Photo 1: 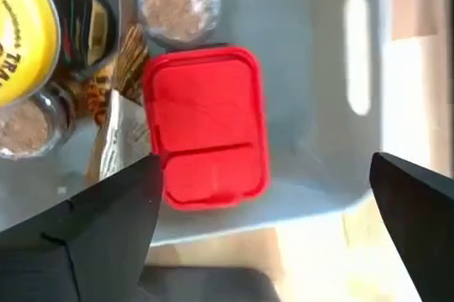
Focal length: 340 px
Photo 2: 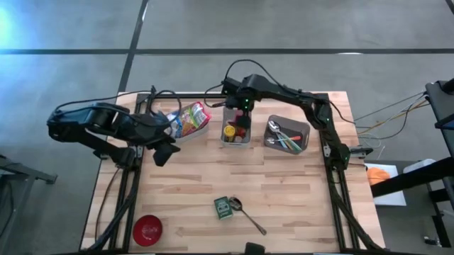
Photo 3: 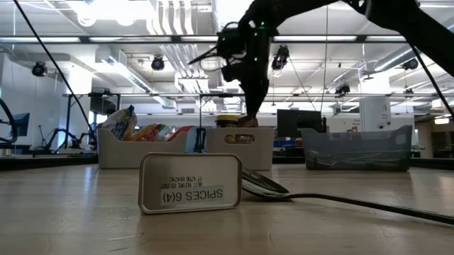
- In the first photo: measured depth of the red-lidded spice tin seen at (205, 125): 0.137 meters
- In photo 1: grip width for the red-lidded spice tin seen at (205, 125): 0.046 meters
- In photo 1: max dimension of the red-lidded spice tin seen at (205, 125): 0.066 meters
